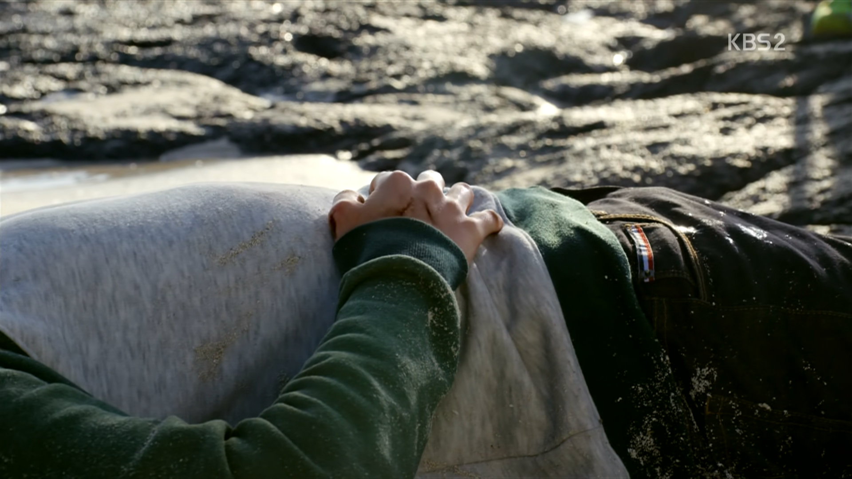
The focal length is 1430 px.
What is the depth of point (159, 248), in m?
0.94
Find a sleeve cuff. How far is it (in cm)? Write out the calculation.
Location: (401, 245)
Opposite edges: (338, 239), (466, 258)
Size in the image = sqrt((466 - 338)**2 + (258 - 239)**2) = 129 px
Actual size ~ 8.5 cm
Distance = focal length * actual size / size in the image = 1430 * 8.5 / 129 = 94.2 cm
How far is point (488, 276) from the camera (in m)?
0.98
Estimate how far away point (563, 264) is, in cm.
99.0
